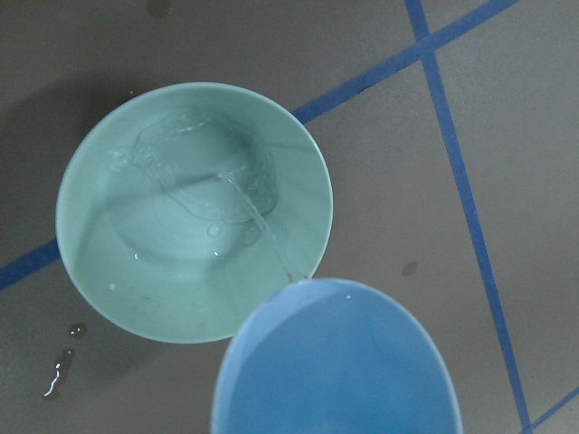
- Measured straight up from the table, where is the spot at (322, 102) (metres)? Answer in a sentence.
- Its height is 0.000 meters.
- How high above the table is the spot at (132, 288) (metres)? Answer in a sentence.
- Its height is 0.023 meters.
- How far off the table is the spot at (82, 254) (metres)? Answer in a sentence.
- It's 0.035 meters up.
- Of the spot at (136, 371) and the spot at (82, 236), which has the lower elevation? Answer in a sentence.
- The spot at (136, 371) is lower.
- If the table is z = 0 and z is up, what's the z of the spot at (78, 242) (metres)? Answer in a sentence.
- Its height is 0.036 meters.
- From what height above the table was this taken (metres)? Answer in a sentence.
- It's 0.217 meters up.
